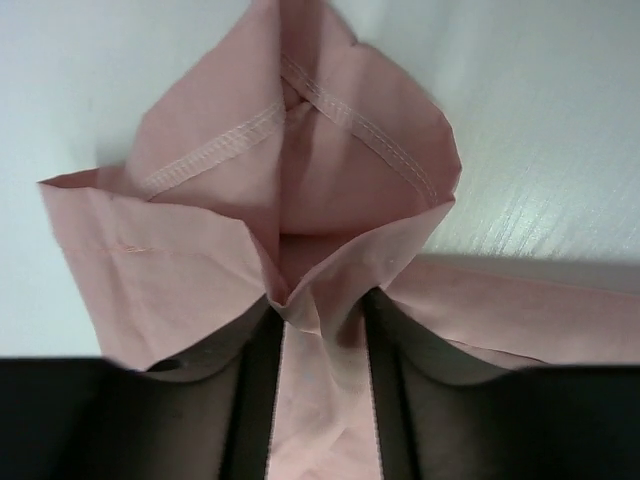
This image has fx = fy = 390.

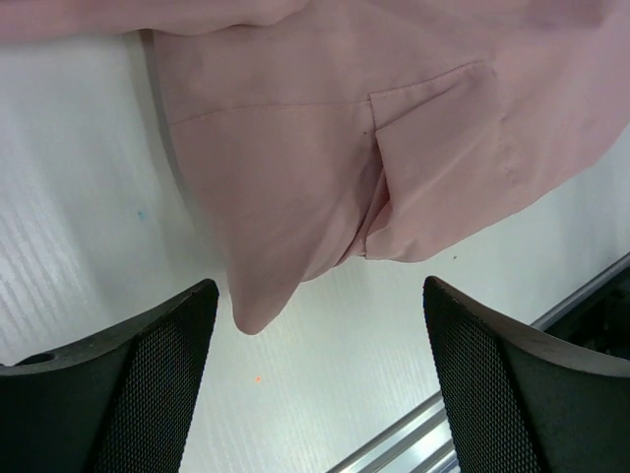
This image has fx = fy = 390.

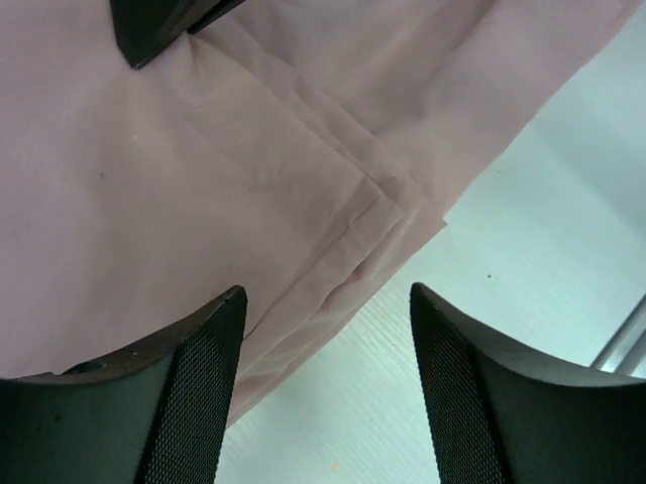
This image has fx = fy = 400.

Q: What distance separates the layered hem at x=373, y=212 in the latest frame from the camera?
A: 20.7 centimeters
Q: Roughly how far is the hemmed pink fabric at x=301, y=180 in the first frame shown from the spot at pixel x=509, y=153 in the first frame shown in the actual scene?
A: 7.4 centimeters
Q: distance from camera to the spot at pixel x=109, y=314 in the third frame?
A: 20.2 centimeters
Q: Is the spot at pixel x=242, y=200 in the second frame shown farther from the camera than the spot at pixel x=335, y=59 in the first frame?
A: Yes
